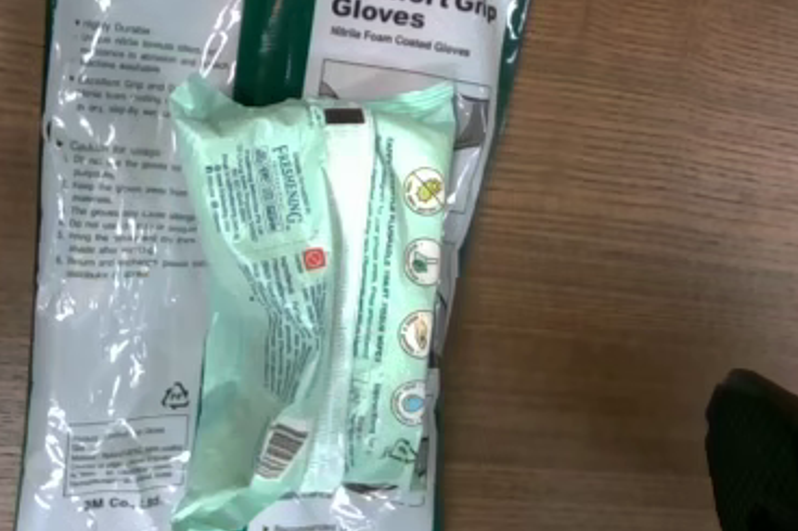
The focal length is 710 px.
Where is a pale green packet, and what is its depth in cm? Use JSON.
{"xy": [313, 172], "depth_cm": 18.0}
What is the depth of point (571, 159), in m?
0.230
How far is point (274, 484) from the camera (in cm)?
18.7
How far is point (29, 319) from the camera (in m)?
0.216
